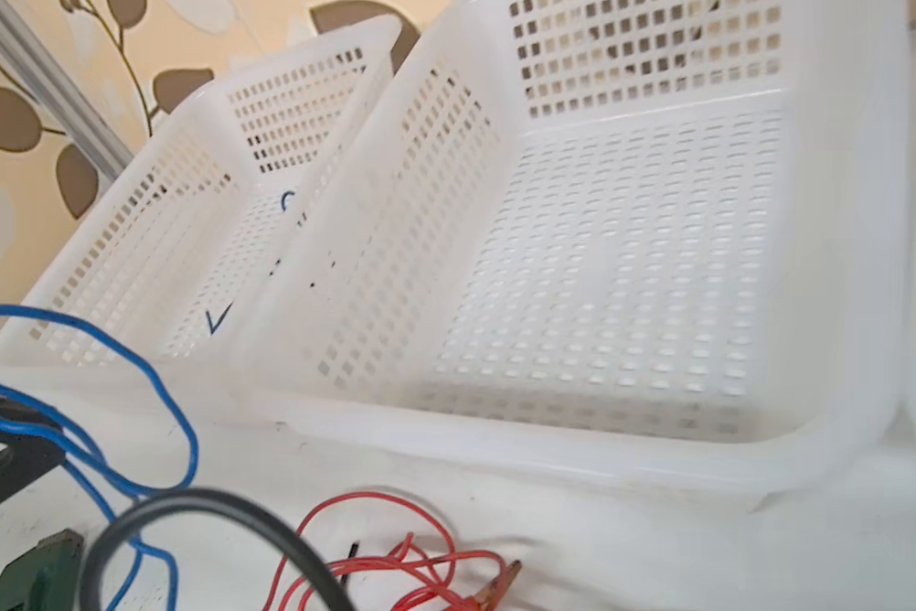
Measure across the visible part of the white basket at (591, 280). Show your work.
Actual span: about 26.6 cm
Opposite edges: (344, 164), (906, 183)
Apparent span = sqrt((906 - 344)^2 + (183 - 164)^2) = 562 px
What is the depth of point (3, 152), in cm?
72.6
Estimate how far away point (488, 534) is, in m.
0.31
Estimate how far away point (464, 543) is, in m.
0.31
